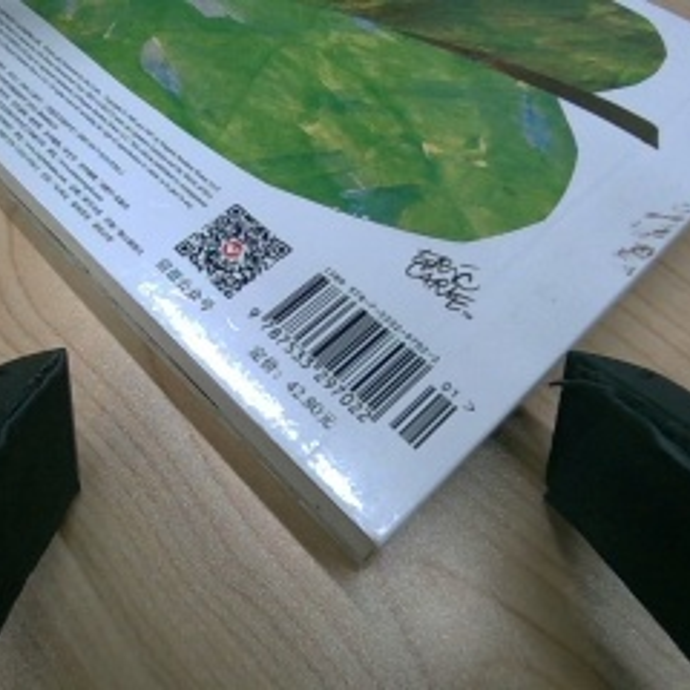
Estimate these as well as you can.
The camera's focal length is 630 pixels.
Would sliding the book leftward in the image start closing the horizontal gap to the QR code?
yes
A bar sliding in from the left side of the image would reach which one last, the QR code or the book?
the book
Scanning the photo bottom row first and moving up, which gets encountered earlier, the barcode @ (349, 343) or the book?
the barcode
